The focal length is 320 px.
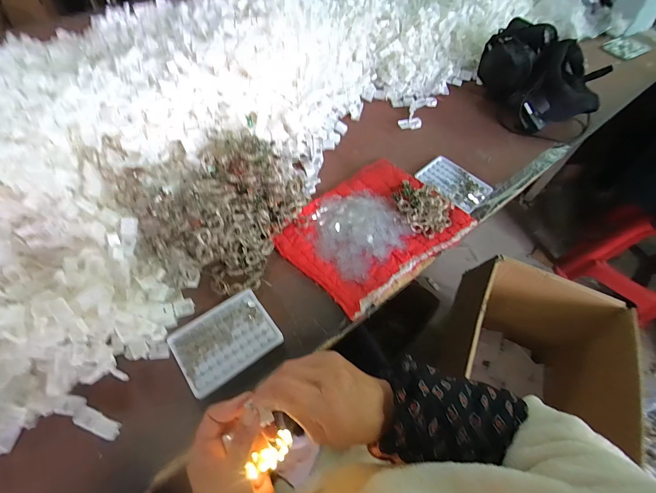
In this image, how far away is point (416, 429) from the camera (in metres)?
0.290

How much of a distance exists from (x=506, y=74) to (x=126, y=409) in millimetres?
1014

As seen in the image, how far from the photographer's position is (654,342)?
49.14 inches

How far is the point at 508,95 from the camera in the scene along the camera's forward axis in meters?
0.788

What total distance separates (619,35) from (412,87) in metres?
0.913

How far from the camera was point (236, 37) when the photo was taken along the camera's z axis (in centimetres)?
60.7

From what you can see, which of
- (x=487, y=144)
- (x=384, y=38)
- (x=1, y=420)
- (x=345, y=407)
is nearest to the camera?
(x=345, y=407)

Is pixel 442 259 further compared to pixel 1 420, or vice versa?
pixel 442 259

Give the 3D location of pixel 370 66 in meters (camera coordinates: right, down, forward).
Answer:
(0.110, -0.460, 0.821)

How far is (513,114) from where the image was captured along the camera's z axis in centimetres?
76.9

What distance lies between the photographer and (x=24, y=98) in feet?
1.500

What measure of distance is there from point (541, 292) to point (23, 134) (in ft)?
3.711

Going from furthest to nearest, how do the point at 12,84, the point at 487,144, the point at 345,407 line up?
the point at 487,144
the point at 12,84
the point at 345,407

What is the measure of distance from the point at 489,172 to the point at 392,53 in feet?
1.296

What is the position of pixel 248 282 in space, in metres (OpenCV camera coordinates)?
(-0.124, 0.057, 0.502)

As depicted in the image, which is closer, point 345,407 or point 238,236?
point 345,407

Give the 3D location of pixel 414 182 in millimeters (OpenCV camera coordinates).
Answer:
(172, -126, 636)

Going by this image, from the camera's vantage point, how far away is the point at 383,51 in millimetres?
818

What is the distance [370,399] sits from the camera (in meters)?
0.293

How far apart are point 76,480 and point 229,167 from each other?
1.497 ft

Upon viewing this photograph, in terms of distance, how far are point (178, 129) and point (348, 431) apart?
21.54 inches

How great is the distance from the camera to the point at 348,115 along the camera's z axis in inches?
29.80

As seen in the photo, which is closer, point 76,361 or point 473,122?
point 76,361
